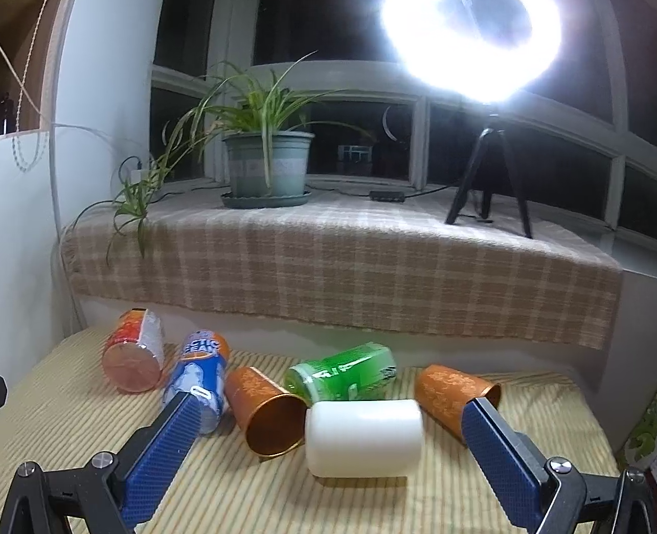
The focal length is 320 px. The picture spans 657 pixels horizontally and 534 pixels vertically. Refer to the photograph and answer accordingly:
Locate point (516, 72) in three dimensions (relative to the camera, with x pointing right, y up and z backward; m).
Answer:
(0.259, 0.284, -0.329)

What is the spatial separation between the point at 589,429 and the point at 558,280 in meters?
0.204

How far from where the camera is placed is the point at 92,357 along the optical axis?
0.390 m

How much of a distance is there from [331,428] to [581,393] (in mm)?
382

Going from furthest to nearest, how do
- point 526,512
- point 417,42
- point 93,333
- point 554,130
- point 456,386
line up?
1. point 554,130
2. point 93,333
3. point 417,42
4. point 456,386
5. point 526,512

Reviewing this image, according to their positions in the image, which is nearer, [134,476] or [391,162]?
[134,476]

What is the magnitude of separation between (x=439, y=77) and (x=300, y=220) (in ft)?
0.965

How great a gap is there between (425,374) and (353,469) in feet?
0.474

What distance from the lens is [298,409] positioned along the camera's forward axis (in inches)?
11.81

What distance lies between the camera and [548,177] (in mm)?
906

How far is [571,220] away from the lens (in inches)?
35.08

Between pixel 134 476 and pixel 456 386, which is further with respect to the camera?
pixel 456 386

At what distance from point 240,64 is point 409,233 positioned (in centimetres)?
101.5

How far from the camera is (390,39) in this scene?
87.9 centimetres

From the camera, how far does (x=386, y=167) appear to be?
1.058 m

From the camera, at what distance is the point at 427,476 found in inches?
9.68

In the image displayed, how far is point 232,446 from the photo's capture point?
277 millimetres

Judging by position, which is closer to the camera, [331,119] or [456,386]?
[456,386]

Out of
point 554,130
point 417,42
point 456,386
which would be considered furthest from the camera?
point 554,130

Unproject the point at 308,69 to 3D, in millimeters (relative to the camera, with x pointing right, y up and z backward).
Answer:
(-69, 684, -939)

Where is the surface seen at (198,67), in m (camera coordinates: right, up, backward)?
(-0.456, 0.725, -0.903)

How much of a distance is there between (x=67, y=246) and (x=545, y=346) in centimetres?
81.3

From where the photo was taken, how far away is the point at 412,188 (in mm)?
1001
